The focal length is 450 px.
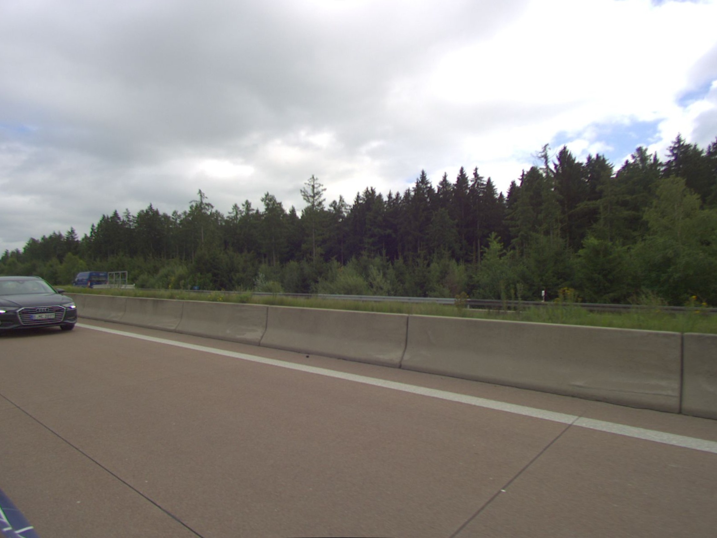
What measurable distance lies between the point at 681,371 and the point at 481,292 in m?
38.0

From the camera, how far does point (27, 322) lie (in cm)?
1444

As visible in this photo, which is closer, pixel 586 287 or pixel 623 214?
pixel 586 287

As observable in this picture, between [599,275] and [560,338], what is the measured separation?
111ft

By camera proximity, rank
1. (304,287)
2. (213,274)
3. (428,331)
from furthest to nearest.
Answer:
(213,274), (304,287), (428,331)

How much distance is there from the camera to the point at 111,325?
13466 millimetres

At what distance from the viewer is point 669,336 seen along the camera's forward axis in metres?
4.96

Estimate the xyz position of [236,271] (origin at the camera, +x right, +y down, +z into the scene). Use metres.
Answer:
(-20.89, 0.39, 75.48)

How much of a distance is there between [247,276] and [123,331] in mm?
65685

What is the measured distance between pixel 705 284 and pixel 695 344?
35.9 metres

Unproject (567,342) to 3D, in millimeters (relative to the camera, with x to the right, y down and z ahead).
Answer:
(2560, 880, 5604)

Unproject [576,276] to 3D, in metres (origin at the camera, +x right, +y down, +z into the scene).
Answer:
(20.90, 0.69, 43.81)

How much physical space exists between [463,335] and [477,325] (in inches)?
10.0

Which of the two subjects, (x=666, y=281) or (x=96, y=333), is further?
(x=666, y=281)

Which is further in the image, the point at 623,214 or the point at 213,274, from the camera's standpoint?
the point at 213,274

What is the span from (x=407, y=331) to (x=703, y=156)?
324ft

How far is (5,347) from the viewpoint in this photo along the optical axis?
948cm

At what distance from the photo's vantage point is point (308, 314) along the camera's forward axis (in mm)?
8510

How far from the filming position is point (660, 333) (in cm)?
505

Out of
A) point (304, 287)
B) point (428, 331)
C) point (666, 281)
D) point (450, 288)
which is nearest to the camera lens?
point (428, 331)

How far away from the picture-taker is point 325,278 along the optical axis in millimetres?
58604

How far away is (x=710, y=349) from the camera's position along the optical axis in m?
4.74

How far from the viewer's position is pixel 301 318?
864 cm
